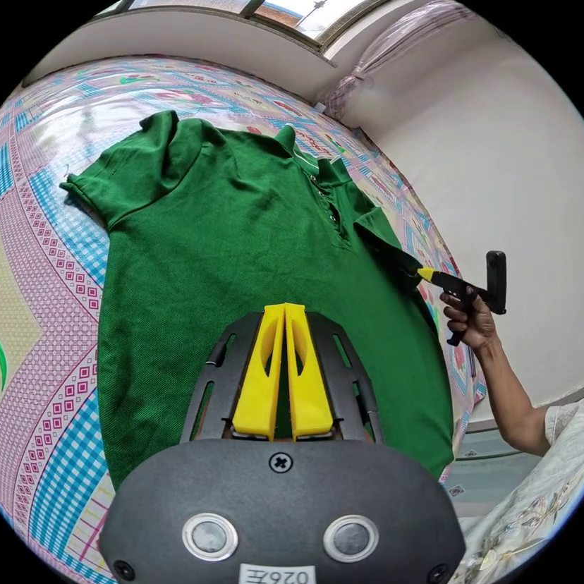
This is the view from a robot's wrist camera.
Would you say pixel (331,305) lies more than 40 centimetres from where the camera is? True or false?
False.
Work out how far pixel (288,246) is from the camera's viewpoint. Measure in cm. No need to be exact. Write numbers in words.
Twenty-four centimetres.
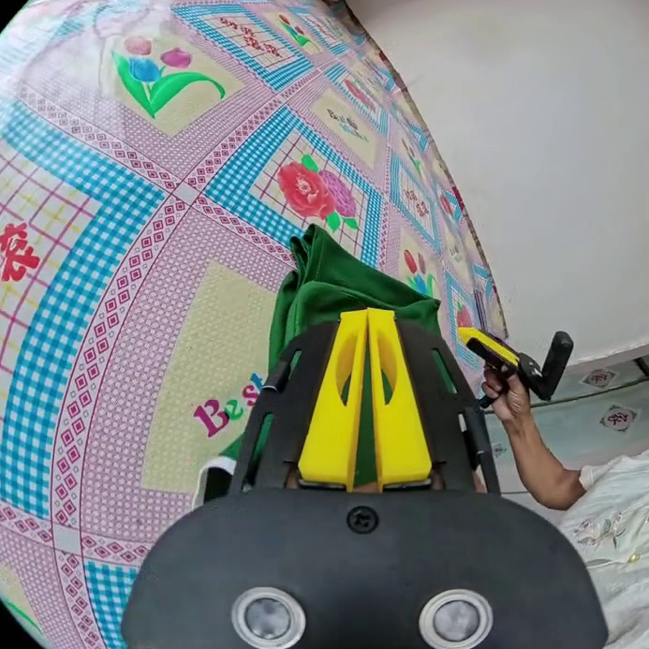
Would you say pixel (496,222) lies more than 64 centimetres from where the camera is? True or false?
True.
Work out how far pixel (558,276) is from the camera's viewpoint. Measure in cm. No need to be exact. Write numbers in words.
Ninety-one centimetres.
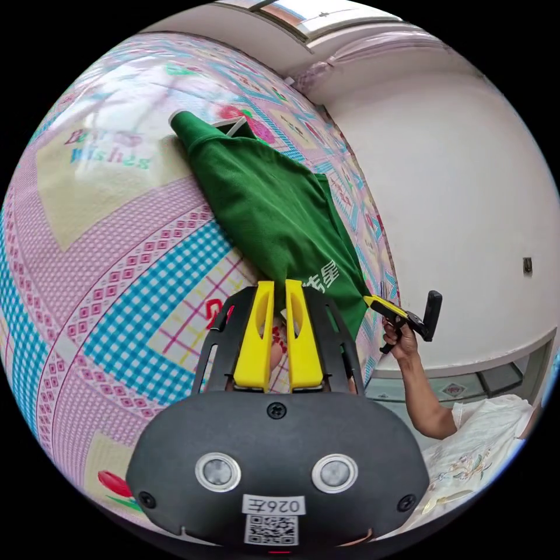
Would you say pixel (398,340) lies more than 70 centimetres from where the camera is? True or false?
False.
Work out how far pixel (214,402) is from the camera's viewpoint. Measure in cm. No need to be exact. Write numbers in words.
Five centimetres.
